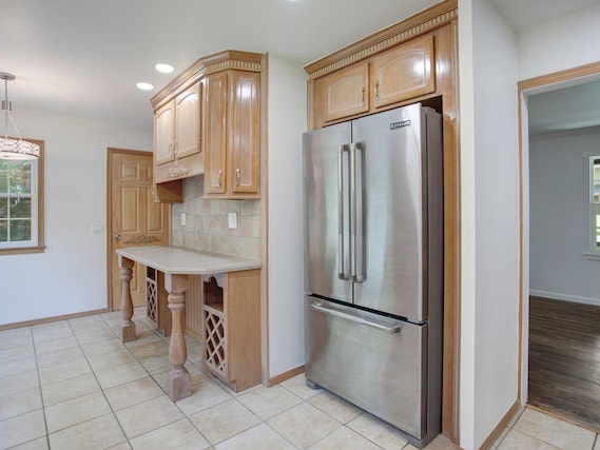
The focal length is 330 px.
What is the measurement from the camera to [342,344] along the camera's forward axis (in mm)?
2160

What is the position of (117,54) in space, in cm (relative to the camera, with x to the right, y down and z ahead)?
(-133, -125, 239)

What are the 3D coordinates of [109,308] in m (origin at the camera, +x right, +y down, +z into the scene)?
(-2.46, 1.07, 4.23)

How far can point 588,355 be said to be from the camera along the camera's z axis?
9.89 feet

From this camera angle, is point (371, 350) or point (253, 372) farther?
point (253, 372)

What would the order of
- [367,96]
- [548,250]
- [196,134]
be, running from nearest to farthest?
[367,96], [196,134], [548,250]

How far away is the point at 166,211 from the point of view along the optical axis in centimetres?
474

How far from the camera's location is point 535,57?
2075mm

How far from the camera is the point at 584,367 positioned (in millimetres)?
2783

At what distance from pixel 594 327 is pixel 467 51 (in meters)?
3.79

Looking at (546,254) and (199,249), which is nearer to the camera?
(199,249)

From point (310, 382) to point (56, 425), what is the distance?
162cm

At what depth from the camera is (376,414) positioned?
197 cm

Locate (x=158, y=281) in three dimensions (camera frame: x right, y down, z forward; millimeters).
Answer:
(-1479, 596, 3437)

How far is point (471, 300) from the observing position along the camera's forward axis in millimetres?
1725

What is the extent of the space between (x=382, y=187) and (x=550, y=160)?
15.0 ft

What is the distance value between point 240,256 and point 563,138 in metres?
5.08

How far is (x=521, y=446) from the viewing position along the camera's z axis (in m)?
1.84

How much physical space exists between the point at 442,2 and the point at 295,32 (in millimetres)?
860

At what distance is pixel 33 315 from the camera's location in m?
3.73

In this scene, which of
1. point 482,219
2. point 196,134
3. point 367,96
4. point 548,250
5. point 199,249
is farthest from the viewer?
point 548,250

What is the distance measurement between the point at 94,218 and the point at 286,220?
2.95 metres

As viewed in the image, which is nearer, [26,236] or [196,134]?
[196,134]
